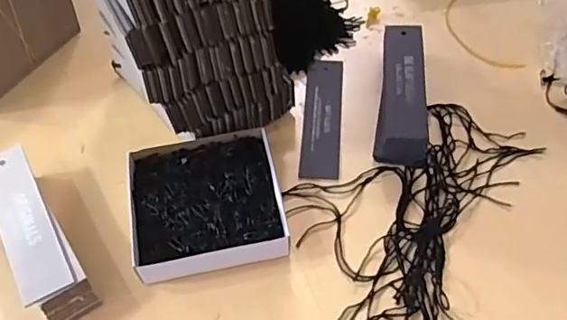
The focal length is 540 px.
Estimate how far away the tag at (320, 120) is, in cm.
45.1
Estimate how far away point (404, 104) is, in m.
0.43
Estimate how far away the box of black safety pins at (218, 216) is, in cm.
39.1
